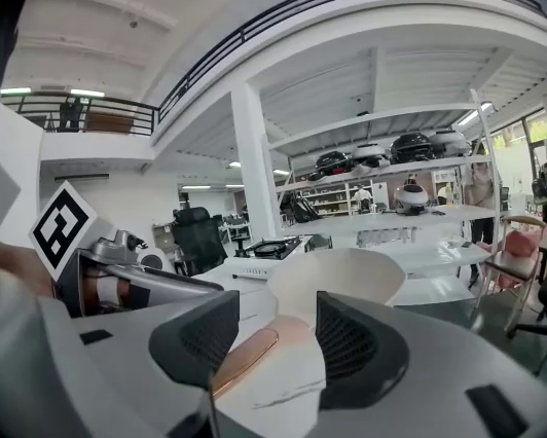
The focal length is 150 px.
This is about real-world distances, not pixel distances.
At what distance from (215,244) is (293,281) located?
1399mm

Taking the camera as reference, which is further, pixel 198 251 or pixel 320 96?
pixel 320 96

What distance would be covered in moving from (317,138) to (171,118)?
2.22 meters

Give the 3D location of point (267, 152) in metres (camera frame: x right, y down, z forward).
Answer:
(-0.054, -0.630, 1.407)

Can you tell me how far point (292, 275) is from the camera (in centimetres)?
40.4

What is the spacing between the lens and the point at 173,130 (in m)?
2.05

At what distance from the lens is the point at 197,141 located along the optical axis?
2809 millimetres

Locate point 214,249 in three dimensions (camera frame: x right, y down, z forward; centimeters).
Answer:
(-62.8, 32.4, 158.4)

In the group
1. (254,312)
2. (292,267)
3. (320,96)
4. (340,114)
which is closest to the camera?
(254,312)

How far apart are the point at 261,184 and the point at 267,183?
0.09 m

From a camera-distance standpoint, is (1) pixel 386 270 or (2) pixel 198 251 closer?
(1) pixel 386 270

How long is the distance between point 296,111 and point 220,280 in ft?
9.33

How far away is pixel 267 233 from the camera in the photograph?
56.68 inches

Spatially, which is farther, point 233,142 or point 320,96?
point 233,142

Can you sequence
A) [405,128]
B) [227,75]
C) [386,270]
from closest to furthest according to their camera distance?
[386,270]
[405,128]
[227,75]

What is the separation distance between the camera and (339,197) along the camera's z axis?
17.978 ft

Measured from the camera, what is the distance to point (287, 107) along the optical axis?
2.23 metres

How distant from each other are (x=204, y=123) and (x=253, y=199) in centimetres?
157.2

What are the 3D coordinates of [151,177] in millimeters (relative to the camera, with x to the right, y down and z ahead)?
(-3333, -1131, 3552)

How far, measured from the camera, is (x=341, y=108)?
2297 mm

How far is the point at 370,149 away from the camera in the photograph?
1.02 metres

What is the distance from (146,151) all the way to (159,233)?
2.18 m

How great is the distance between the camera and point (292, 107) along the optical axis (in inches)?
88.36
